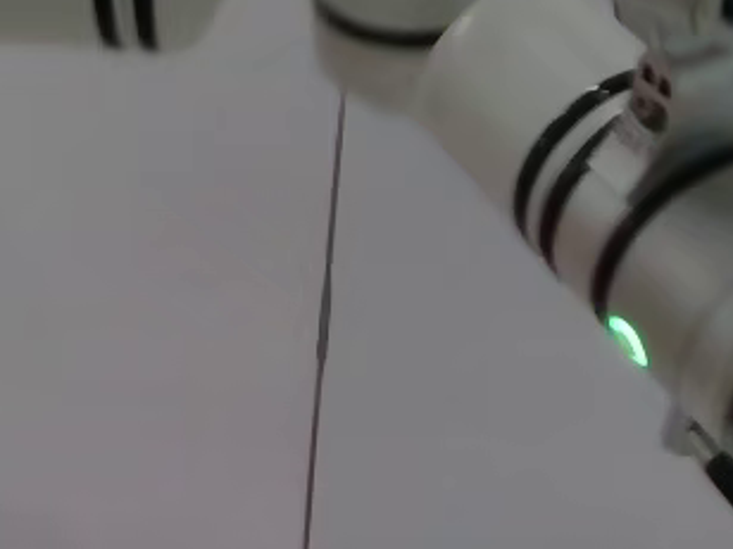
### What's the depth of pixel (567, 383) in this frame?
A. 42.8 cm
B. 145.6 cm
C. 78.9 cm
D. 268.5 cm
C. 78.9 cm

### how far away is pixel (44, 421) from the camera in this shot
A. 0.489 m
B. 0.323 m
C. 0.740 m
C. 0.740 m

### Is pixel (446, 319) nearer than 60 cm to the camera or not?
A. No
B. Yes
A. No

